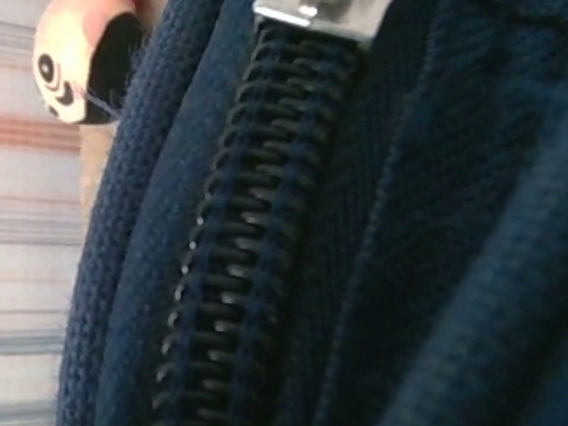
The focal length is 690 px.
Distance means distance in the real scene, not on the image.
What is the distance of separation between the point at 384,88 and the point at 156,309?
1.43 inches

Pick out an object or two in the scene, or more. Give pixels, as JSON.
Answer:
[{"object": "backpack", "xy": [349, 358]}]

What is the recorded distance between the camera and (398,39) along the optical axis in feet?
0.27

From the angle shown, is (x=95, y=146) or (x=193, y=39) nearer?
(x=193, y=39)

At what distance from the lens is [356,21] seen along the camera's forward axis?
0.08m

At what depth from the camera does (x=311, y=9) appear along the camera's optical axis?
81mm

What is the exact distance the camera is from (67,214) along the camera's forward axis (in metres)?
0.69

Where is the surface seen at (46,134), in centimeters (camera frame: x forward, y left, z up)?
(69.0, 24.6, 8.3)

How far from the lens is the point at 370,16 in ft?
0.27

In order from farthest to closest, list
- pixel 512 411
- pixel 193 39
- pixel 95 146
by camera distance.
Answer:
pixel 95 146, pixel 193 39, pixel 512 411

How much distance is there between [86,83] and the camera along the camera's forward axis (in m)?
0.49

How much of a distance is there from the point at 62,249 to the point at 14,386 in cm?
14.6

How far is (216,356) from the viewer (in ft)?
0.23

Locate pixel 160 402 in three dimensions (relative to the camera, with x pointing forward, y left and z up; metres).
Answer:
(0.069, 0.013, -0.020)

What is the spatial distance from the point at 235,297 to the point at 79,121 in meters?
0.48

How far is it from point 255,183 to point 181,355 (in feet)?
0.07

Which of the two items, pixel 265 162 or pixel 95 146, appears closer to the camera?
pixel 265 162

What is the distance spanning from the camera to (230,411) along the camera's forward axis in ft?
0.23
